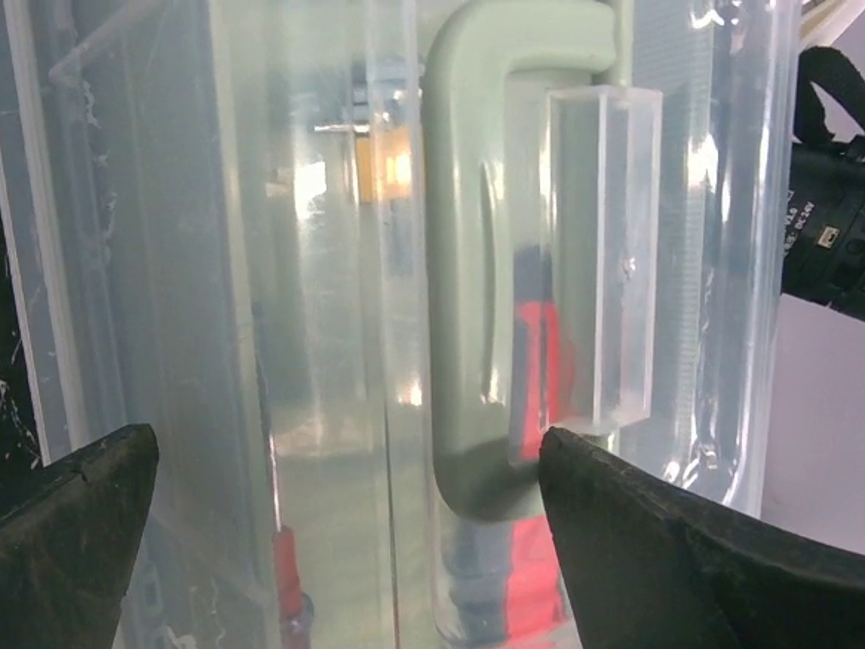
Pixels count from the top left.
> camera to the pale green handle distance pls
Its depth is about 5.0 inches.
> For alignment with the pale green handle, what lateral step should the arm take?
Approximately 1.3 inches right.
